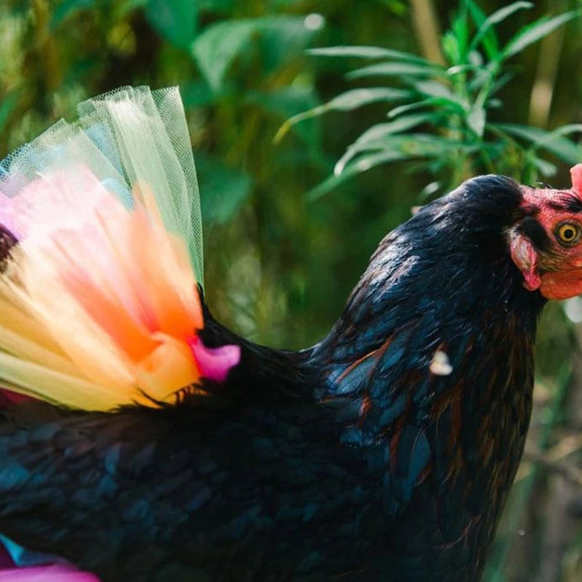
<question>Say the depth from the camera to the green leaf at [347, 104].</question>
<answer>98.3 centimeters</answer>
